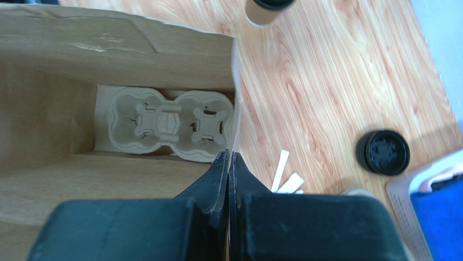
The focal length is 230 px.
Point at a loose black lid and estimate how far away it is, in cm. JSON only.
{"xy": [383, 152], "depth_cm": 45.7}
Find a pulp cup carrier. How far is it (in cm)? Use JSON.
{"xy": [171, 125], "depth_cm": 41.9}
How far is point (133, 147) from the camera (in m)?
0.411
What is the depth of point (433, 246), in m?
0.365
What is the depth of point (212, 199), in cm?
7.6
